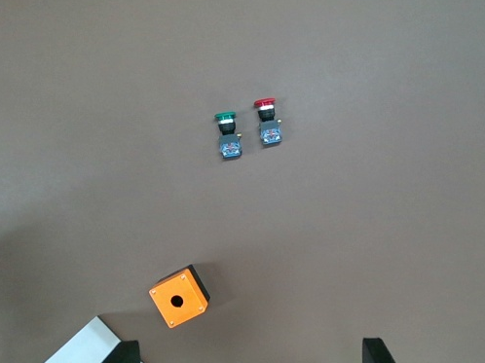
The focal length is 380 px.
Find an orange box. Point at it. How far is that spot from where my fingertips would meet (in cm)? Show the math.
Where the fingertips would meet: pixel (252, 345), depth ≈ 16.4 cm
Orange box: pixel (180, 295), depth ≈ 65.5 cm
Ahead = object depth − fingertip depth = 65.5 − 16.4 = 49.1 cm
Right of the fingertips ≈ -15.7 cm
Down from the fingertips ≈ 9.1 cm
Total distance = √(ahead² + right² + down²) = √(49.1² + (-15.7)² + 9.1²) = 52.3 cm
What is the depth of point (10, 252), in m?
0.704
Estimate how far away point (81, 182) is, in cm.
69.0
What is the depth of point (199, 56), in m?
0.663
